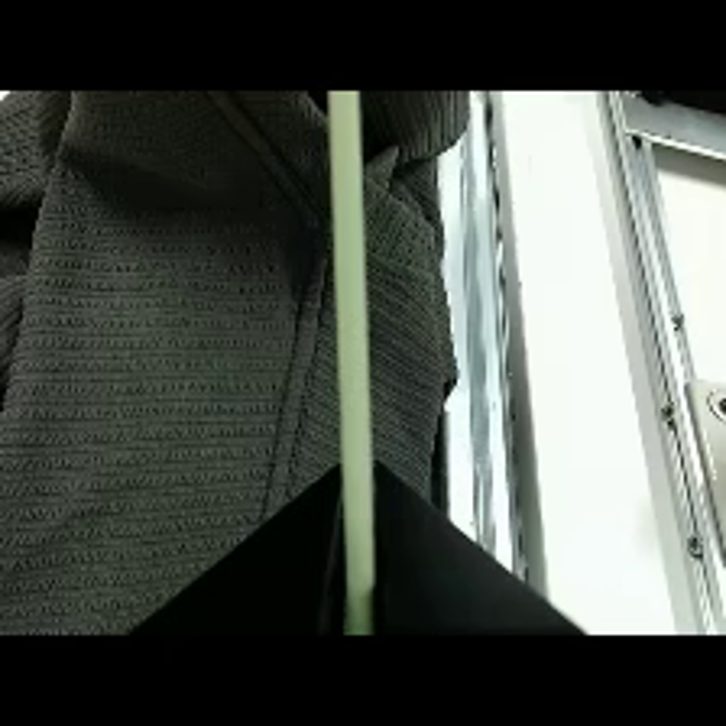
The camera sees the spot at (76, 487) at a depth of 0.206 meters.
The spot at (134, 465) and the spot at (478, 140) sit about 0.306 meters from each other.
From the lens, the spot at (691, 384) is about 0.372 meters away.
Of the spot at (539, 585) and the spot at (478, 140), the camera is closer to the spot at (539, 585).
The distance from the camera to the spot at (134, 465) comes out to 0.212 meters.
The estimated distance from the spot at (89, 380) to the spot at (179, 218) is 0.061 meters.
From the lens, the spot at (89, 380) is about 0.218 meters away.
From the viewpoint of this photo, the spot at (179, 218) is 0.245 meters away.
